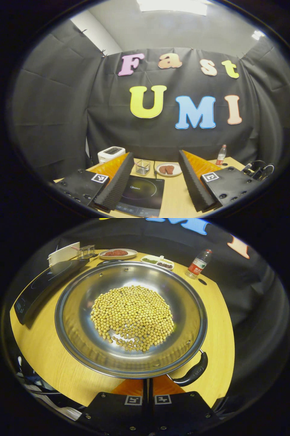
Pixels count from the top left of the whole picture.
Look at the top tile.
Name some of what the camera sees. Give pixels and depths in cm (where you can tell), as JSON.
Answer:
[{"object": "cooktop", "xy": [145, 192]}, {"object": "small glass container", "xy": [142, 167]}, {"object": "white toaster", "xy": [110, 153], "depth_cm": 58.6}]

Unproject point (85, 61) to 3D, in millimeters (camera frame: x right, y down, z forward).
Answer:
(-757, -672, 905)

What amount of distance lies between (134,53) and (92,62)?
0.575 meters

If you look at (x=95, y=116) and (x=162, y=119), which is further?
(x=95, y=116)

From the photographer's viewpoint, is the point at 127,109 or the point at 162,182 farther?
the point at 127,109

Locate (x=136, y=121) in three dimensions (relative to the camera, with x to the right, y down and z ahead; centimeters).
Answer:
(-7.7, 12.6, 86.8)

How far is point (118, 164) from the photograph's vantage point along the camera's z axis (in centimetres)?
10.7

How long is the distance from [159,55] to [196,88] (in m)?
0.591

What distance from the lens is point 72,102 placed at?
0.774 m

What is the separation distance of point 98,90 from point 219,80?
1340mm

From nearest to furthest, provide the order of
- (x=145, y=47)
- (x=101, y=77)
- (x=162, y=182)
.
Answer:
(x=162, y=182) → (x=101, y=77) → (x=145, y=47)

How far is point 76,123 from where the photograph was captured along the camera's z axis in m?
0.804

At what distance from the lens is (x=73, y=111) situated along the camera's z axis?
0.785 meters

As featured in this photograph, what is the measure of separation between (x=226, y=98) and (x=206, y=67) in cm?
43.8

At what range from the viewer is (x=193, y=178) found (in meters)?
0.062

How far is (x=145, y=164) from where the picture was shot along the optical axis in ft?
1.929

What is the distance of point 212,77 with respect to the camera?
766 mm

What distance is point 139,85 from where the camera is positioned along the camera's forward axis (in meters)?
0.925
